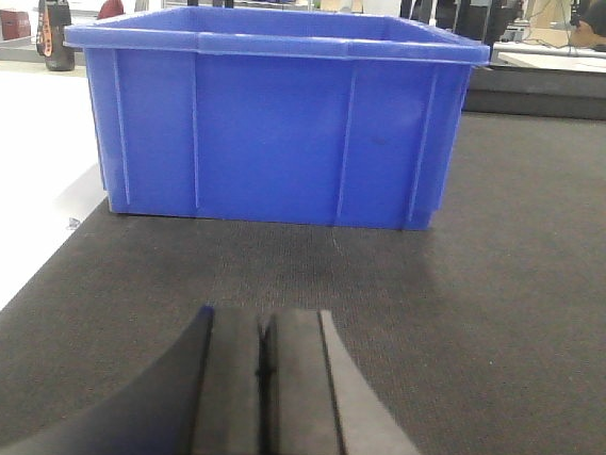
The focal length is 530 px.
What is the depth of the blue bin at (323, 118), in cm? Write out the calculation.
True size ≈ 32.6 cm
Opposite edges: (92, 106), (458, 126)
Size in pixels = √((458 - 92)² + (126 - 106)²) = 367 px
Distance from the camera = focal length · true size / size in pixels = 530 · 32.6 / 367 = 47.1 cm
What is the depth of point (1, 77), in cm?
136.9
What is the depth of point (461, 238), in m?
0.501
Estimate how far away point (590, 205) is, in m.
0.607
